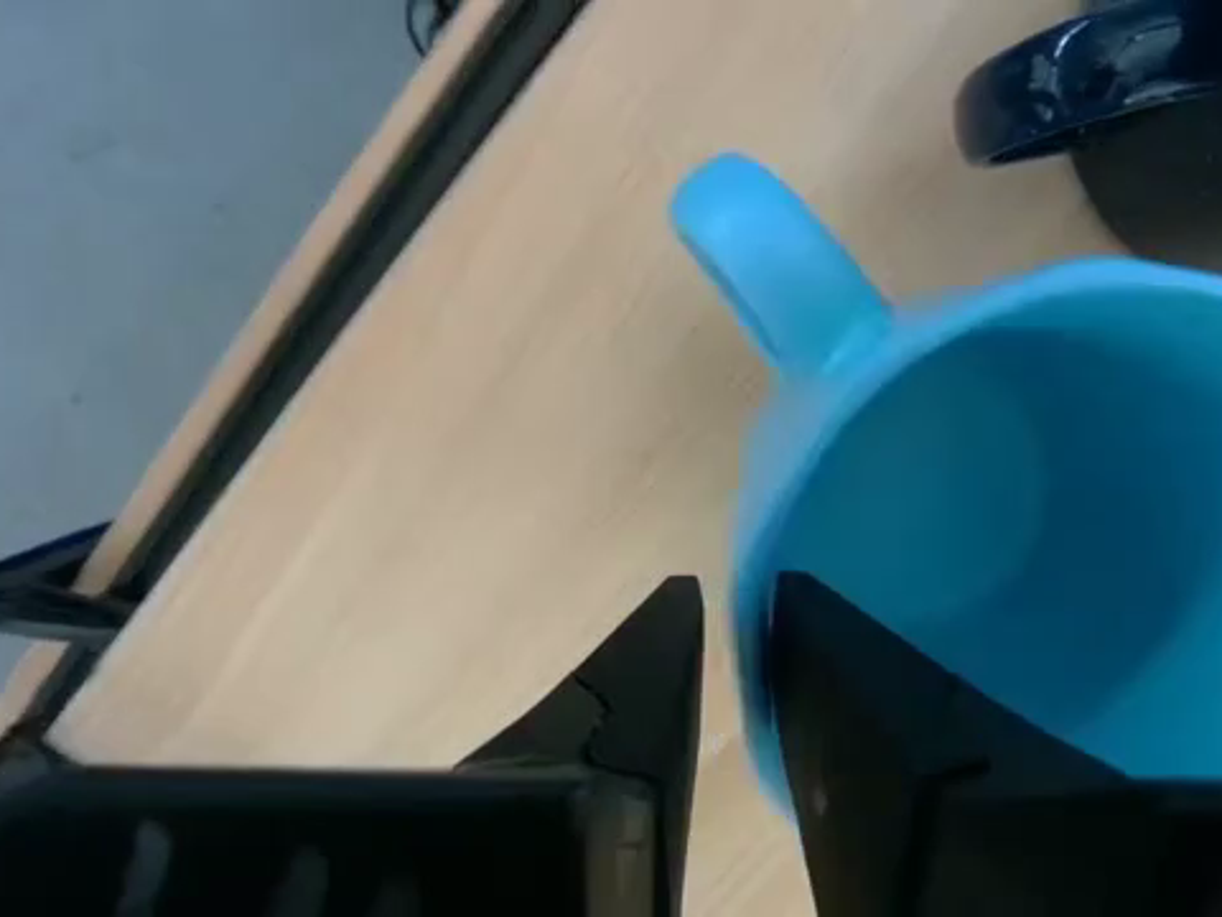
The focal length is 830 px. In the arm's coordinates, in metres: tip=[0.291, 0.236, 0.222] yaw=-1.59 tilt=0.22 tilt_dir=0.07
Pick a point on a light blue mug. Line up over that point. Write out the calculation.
Light blue mug: at (1179, 536)
Where the gripper would land: (717, 507)
Gap right in the picture ≈ 0.075 m
Gap up in the picture ≈ 0.004 m
Picture right, in the arm's axes = (cos(yaw), sin(yaw)) = (cos(-1.59), sin(-1.59)) = (-0.019, -1.000)
Picture up, in the arm's axes = (-sin(yaw), cos(yaw)) = (1.000, -0.019)
Move = gap right × picture right + gap up × picture up = 0.075 × (-0.019, -1.000) + 0.004 × (1.000, -0.019) = (0.003, -0.075) m
New position = tip + move = (0.291, 0.236) + (0.003, -0.075) = (0.294, 0.161) m
Distance to move = √(0.003² + (-0.075)²) = 0.075 m
Already lined up (within 0.02 m)? 0.075 ≥ 0.02, so no
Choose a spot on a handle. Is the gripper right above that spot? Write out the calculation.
Handle: at (1141, 54)
Where the gripper would land: (717, 507)
Gap right in the picture ≈ 0.058 m
Gap up in the picture ≈ 0.076 m
Picture right, in the arm's axes = (cos(yaw), sin(yaw)) = (cos(-1.59), sin(-1.59)) = (-0.019, -1.000)
Picture up, in the arm's axes = (-sin(yaw), cos(yaw)) = (1.000, -0.019)
Move = gap right × picture right + gap up × picture up = 0.058 × (-0.019, -1.000) + 0.076 × (1.000, -0.019) = (0.075, -0.059) m
New position = tip + move = (0.291, 0.236) + (0.075, -0.059) = (0.366, 0.177) m
Distance to move = √(0.075² + (-0.059)²) = 0.095 m
Lined up (within 0.02 m)? 0.095 ≥ 0.02, so no
